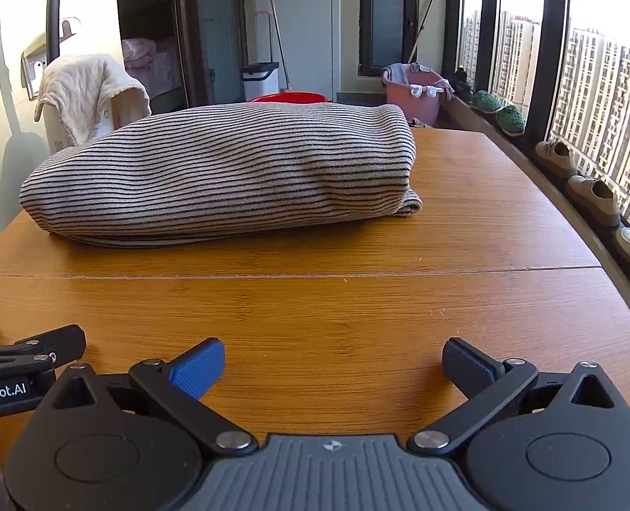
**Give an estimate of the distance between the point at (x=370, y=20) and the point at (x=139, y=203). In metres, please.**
2.494 metres

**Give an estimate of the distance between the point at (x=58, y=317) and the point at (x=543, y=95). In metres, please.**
1.506 metres

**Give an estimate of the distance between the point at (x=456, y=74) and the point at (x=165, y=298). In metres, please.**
2.453 metres

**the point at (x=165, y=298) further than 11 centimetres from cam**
Yes

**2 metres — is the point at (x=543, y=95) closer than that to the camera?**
Yes

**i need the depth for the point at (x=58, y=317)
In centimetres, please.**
17.2 centimetres

